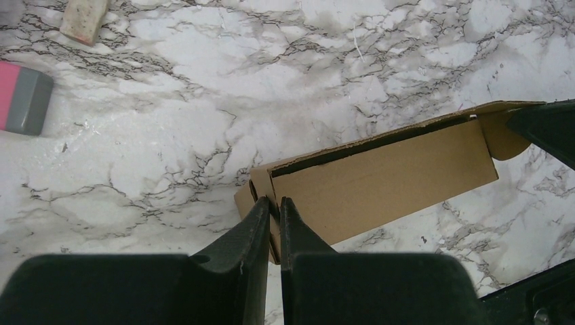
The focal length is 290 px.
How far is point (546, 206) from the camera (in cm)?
38.6
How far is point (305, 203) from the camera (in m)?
0.174
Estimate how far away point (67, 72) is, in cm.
21.1
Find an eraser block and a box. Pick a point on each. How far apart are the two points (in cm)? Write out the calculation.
Eraser block: at (26, 84), depth ≈ 18.7 cm
Box: at (358, 184), depth ≈ 18.6 cm
Gap in the image plane ≈ 22.2 cm
Depth gap = 18.7 - 18.6 = 0.1 cm
Straight-line distance = √(gap in the image plane² + depth gap²) = √(22.2² + 0.1²) = 22.2 cm
